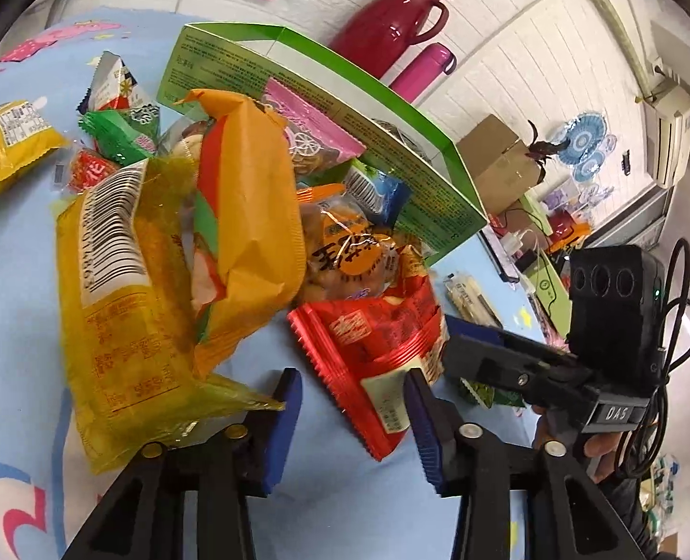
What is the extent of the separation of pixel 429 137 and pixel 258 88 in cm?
26.2

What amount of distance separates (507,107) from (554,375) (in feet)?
3.068

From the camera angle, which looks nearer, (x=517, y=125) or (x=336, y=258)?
(x=336, y=258)

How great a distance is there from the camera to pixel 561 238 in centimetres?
127.8

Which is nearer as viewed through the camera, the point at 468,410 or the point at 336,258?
the point at 336,258

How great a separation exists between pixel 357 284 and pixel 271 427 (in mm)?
84

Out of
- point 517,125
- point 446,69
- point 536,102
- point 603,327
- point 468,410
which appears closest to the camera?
point 603,327

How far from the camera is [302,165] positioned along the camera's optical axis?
151mm

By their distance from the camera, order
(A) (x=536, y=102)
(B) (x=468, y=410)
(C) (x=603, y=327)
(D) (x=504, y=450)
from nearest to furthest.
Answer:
(D) (x=504, y=450) → (C) (x=603, y=327) → (B) (x=468, y=410) → (A) (x=536, y=102)

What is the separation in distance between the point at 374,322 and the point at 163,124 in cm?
19.6

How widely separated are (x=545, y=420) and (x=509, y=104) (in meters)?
0.921

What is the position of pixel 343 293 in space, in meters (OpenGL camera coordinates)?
(-0.001, -0.006, -0.141)

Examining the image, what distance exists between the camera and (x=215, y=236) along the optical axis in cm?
7.1

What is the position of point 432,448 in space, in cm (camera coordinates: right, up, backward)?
(2.5, -4.8, -7.2)

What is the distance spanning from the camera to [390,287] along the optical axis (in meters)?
0.157

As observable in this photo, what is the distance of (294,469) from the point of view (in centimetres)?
10.1

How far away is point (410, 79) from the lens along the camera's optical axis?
0.495 m

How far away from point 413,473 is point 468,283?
0.184m

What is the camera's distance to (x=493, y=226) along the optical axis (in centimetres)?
79.8

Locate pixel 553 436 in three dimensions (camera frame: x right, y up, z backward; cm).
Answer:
(13.8, -10.1, -13.6)

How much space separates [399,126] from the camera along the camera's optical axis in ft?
1.136

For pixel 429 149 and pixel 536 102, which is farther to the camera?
pixel 536 102

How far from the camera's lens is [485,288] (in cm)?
31.4
